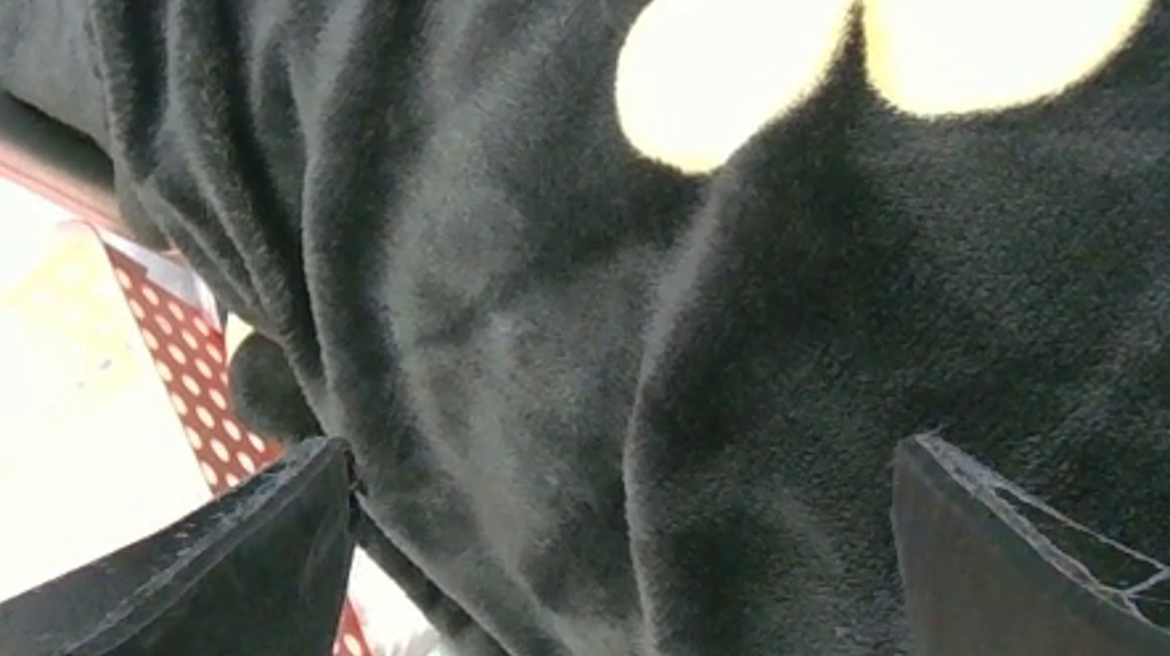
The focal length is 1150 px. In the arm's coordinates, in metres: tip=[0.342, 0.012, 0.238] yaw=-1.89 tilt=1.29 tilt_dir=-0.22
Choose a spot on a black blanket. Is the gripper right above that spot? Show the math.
Black blanket: at (755, 83)
Spot straight below the gripper: (728, 545)
Offset right in the image ≈ 0.016 m
Offset up in the image ≈ 0.070 m
Image right, in the arm's axes = (cos(yaw), sin(yaw)) = (cos(-1.89), sin(-1.89)) = (-0.314, -0.949)
Image up, in the arm's axes = (-sin(yaw), cos(yaw)) = (0.949, -0.314)
Move = offset right × image right + offset up × image up = 0.016 × (-0.314, -0.949) + 0.070 × (0.949, -0.314) = (0.061, -0.037) m
Target = tip + move = (0.342, 0.012) + (0.061, -0.037) = (0.403, -0.025) m
Distance to move = √(0.061² + (-0.037)²) = 0.071 m
Lined up (within 0.02 m)? 0.071 ≥ 0.02, so no
